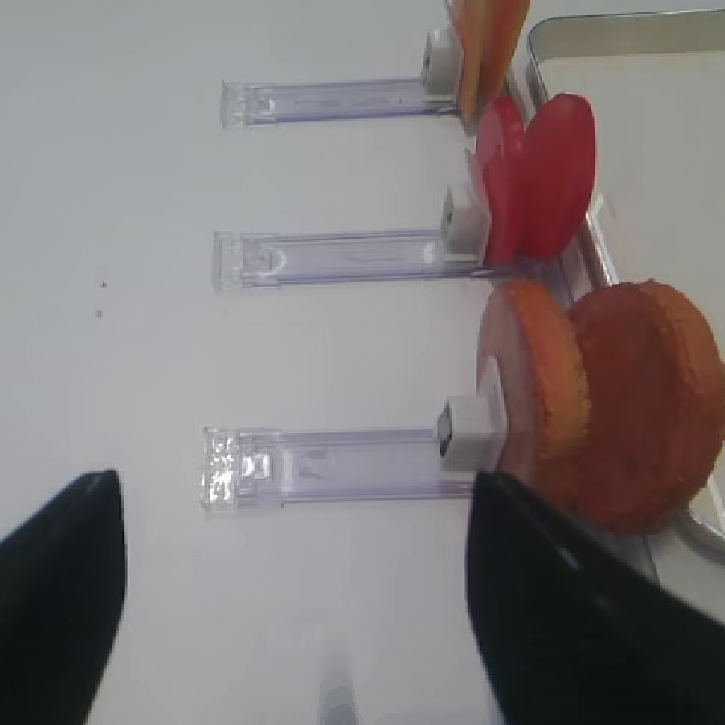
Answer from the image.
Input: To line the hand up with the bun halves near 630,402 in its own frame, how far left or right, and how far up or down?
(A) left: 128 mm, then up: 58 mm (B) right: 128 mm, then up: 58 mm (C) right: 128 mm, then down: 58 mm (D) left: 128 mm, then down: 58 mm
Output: (C)
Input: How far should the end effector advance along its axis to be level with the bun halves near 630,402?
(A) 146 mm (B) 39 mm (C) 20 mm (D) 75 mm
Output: (A)
